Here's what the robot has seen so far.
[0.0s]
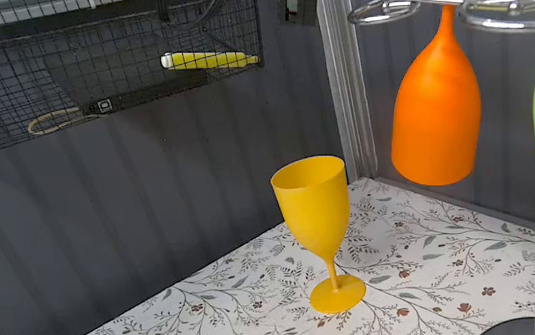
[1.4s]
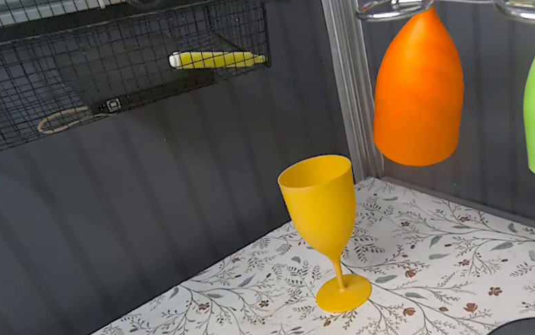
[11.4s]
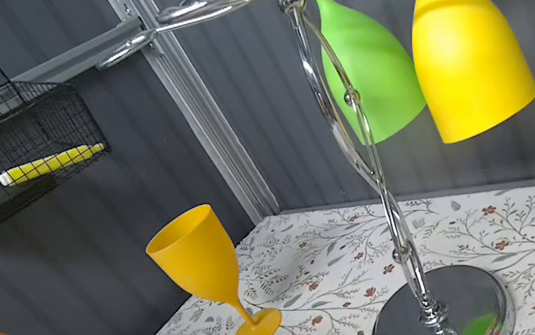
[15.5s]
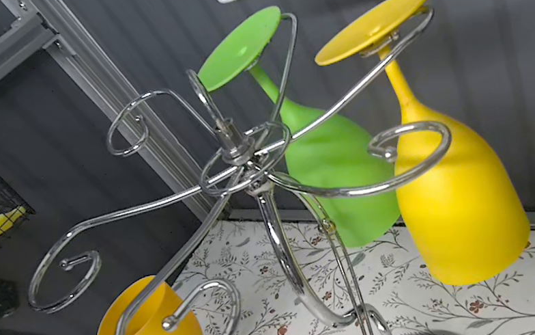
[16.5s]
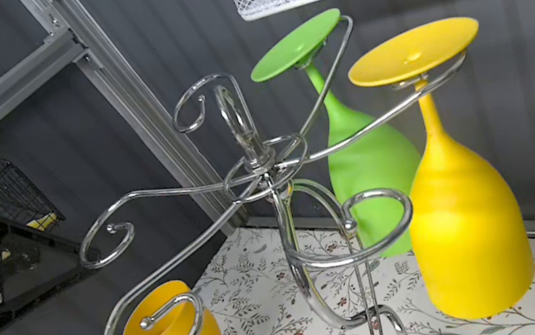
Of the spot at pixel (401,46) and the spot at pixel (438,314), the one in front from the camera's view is the spot at pixel (401,46).
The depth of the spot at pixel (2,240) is 0.29 m.
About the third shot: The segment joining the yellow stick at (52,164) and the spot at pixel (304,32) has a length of 0.41 m.
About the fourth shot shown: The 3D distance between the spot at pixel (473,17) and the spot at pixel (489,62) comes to 0.05 m.
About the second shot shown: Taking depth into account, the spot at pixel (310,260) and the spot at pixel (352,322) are 0.16 m apart.
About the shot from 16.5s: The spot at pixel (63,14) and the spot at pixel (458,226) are 0.67 m apart.
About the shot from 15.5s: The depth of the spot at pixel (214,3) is 0.61 m.
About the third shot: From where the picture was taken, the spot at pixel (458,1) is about 0.32 m away.
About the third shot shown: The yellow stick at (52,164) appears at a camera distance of 0.63 m.
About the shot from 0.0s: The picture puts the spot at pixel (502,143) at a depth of 0.64 m.
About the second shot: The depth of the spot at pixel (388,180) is 0.85 m.
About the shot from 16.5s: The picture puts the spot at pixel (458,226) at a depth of 0.27 m.
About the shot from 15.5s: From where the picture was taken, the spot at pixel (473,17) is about 0.42 m away.
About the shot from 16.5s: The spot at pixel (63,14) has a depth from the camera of 0.77 m.
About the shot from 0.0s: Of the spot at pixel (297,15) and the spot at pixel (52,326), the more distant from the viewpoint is the spot at pixel (52,326).
